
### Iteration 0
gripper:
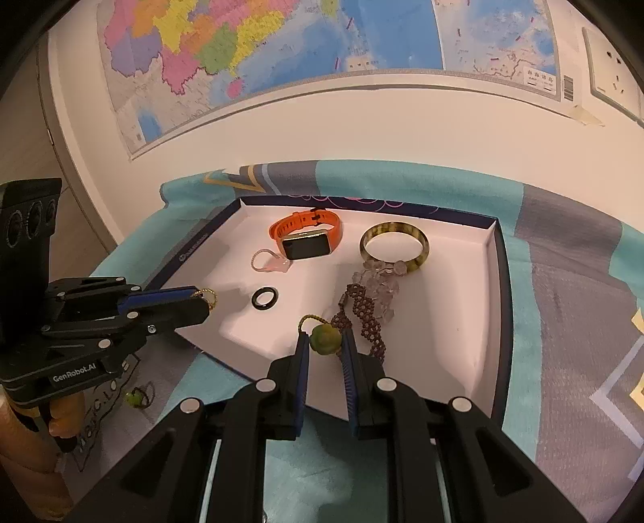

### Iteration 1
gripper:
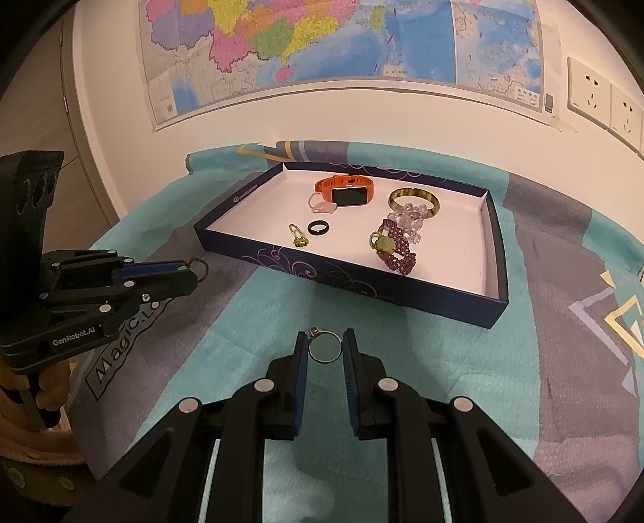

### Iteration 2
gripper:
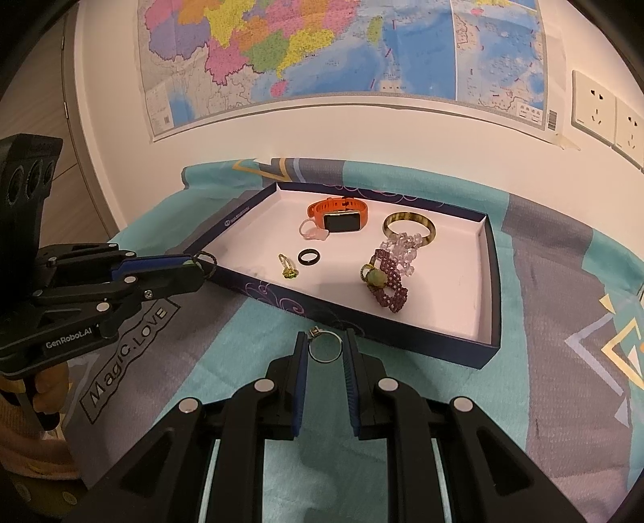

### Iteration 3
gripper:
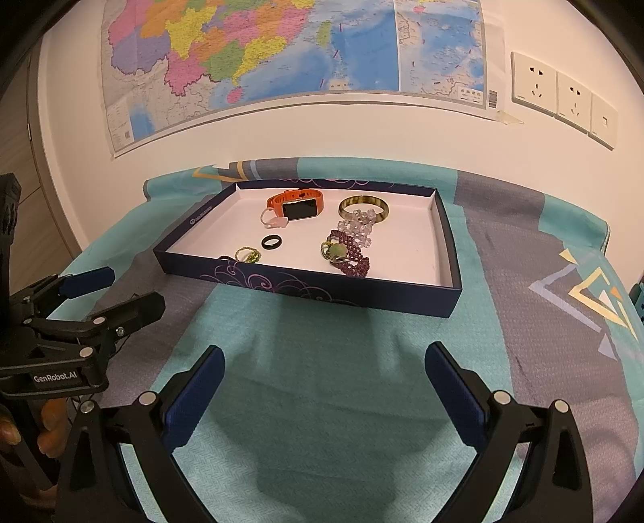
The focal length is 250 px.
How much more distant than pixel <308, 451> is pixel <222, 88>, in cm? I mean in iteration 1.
around 25.5 cm
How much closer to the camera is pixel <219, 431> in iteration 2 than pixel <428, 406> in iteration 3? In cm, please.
6.0 cm
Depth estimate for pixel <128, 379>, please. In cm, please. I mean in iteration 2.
around 15.7 cm
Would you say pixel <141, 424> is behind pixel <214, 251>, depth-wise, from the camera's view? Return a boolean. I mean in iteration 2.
false
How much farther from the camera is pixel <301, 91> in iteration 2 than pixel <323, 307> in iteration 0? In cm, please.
12.6 cm
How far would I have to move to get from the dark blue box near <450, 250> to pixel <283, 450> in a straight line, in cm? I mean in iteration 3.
around 20.0 cm
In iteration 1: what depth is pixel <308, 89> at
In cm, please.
around 32.2 cm
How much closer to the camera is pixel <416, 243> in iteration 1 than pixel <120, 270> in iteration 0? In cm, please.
8.3 cm
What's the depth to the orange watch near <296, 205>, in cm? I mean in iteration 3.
around 28.4 cm
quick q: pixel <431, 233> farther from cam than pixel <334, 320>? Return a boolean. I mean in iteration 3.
true
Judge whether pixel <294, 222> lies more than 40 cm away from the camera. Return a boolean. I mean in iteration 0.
false
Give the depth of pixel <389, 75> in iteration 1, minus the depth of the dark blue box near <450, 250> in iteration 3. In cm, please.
6.1 cm
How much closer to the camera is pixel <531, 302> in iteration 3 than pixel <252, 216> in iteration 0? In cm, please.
13.7 cm
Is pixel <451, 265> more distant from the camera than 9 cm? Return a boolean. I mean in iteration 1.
true
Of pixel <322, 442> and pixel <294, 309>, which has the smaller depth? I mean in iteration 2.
pixel <322, 442>
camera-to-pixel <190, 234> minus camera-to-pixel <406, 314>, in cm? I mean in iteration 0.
around 15.0 cm
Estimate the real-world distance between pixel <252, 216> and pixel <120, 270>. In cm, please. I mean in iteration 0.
around 25.4 cm
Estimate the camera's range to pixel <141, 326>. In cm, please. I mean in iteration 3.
around 11.1 cm
